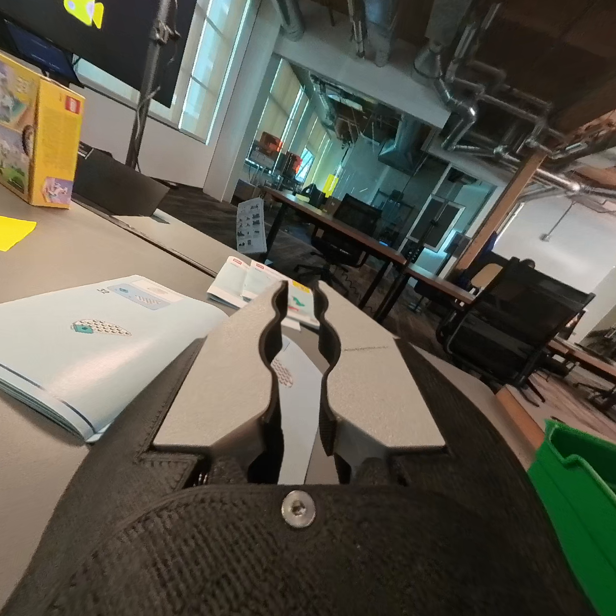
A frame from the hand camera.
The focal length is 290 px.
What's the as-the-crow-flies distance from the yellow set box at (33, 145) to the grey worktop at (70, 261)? 0.17 meters
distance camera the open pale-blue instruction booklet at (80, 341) 0.20 meters
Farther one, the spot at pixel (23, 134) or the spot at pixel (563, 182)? the spot at pixel (563, 182)
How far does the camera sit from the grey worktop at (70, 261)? 0.28 meters
